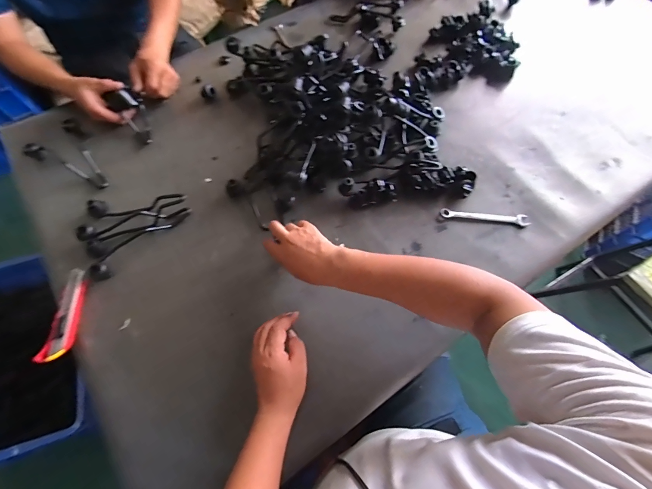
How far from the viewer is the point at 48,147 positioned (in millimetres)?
659

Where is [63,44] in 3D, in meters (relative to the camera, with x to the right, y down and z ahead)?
(-0.738, -0.565, 0.900)

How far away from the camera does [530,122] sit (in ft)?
2.75

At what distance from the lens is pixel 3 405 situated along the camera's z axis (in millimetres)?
922

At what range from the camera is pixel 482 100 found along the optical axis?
76.6 cm

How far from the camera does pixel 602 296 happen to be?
3.910 ft

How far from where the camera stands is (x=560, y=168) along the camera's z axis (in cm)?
72.1

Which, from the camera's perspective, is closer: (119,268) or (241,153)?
(119,268)

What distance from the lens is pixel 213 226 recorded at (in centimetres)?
62.4

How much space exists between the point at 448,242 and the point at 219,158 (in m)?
0.51

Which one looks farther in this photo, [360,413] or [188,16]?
[188,16]

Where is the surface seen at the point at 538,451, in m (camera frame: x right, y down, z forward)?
(0.173, 0.168, 0.259)

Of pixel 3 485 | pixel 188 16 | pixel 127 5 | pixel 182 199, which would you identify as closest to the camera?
pixel 182 199

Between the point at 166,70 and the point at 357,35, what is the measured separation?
479 millimetres

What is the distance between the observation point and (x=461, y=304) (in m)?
0.43

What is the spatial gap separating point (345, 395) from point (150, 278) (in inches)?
16.08

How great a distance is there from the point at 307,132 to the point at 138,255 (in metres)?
0.40

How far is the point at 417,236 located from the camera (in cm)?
63.0

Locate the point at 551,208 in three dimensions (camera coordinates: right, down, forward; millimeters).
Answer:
(475, -75, 671)

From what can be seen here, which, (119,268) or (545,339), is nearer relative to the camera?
(545,339)

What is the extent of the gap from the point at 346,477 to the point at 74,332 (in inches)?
18.84

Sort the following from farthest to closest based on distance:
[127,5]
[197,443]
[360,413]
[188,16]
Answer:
[188,16]
[127,5]
[360,413]
[197,443]

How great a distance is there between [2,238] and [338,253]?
78.33 inches
